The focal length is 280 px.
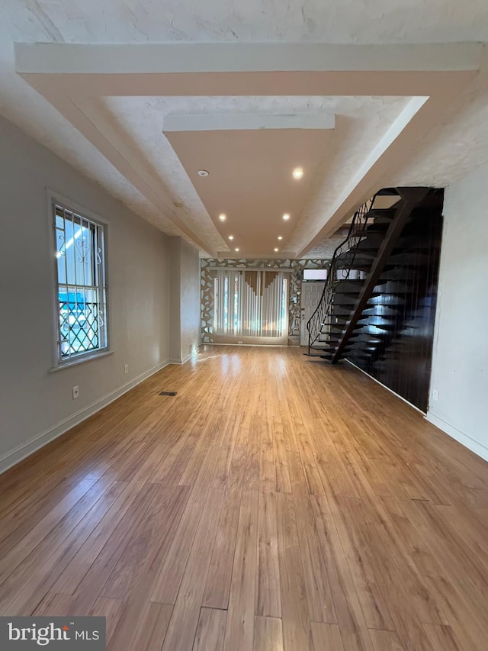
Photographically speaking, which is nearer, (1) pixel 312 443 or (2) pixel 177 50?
(2) pixel 177 50

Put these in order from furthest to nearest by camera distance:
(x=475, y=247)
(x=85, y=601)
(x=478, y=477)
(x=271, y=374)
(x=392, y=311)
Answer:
(x=271, y=374) > (x=392, y=311) > (x=475, y=247) > (x=478, y=477) > (x=85, y=601)

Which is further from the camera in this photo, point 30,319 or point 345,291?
point 345,291

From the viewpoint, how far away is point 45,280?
8.66 feet

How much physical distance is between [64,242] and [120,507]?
262cm

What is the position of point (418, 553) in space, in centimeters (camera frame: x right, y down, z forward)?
(99, 129, 158)

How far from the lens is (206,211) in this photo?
165 inches

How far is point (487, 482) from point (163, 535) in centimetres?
252

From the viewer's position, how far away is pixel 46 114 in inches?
83.0

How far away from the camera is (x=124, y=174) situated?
9.29 feet

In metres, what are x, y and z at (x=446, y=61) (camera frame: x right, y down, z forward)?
(1.08, -1.41, 1.49)

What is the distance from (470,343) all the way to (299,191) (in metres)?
2.44

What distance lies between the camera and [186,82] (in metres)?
1.61

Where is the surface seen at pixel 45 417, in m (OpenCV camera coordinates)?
(-1.90, 0.88, 2.67)

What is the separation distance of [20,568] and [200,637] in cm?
102

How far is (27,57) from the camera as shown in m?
1.56

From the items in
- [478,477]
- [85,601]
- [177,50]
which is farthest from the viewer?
[478,477]

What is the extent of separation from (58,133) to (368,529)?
12.4ft

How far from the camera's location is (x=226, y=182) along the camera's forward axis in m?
3.03

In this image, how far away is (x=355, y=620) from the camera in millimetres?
1238

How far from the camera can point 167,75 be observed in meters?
1.57

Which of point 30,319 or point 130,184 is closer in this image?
point 30,319

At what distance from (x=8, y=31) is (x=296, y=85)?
5.21 feet
